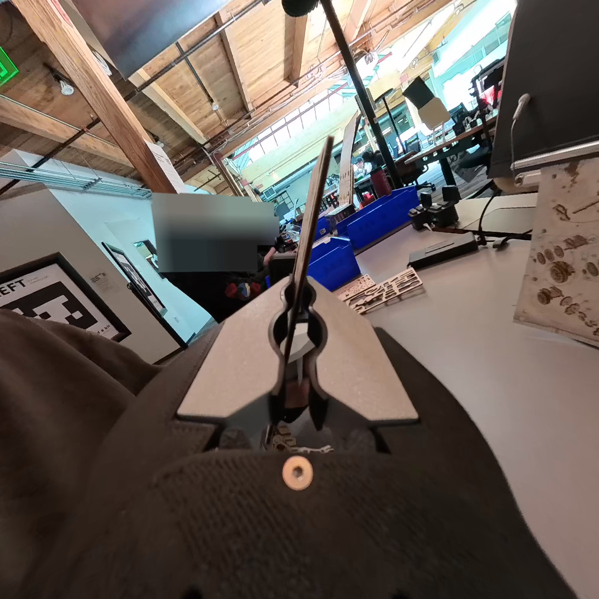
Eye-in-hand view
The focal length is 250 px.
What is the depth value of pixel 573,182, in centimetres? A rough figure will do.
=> Roughly 23cm
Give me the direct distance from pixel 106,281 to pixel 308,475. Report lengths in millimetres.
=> Roughly 4777mm
